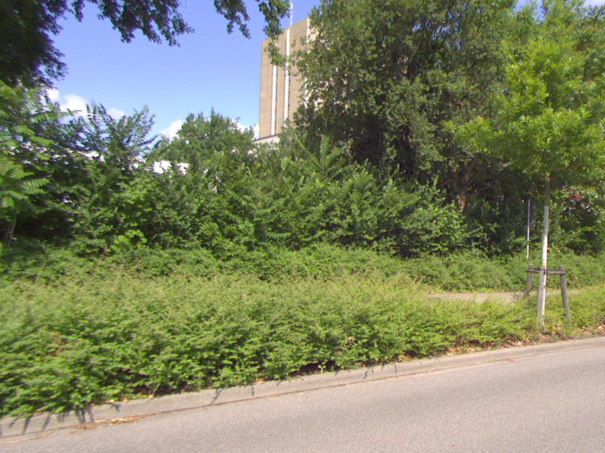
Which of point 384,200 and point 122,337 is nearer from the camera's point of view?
point 122,337

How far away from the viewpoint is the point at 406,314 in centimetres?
665

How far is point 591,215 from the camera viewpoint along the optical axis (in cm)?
2116

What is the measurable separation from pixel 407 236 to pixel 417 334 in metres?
9.04

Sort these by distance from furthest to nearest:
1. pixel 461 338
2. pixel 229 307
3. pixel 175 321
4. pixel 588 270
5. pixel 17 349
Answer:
pixel 588 270 > pixel 461 338 > pixel 229 307 > pixel 175 321 > pixel 17 349

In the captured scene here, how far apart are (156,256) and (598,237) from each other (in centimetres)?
1857

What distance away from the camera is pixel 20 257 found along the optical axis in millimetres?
10630

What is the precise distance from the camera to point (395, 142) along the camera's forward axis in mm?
18299

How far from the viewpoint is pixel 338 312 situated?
20.8 ft

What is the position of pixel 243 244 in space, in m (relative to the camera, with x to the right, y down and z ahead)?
(-1.32, 0.41, 12.77)

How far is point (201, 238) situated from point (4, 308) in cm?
762

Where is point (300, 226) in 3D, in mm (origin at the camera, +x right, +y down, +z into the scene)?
(-7, 14, 14941)

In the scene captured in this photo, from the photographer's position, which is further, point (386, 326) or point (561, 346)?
point (561, 346)

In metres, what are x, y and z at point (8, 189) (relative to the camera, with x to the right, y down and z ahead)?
(-5.47, -0.65, 11.07)

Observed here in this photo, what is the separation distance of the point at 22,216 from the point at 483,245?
13.7 m

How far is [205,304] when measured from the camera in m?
5.84

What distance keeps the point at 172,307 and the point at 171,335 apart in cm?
71

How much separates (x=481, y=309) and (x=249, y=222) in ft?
22.0

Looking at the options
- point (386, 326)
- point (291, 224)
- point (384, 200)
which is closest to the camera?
point (386, 326)

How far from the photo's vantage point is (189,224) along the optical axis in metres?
13.1

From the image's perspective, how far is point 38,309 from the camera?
16.6ft

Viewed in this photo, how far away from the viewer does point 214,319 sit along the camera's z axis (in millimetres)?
5563

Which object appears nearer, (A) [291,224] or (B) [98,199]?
(B) [98,199]
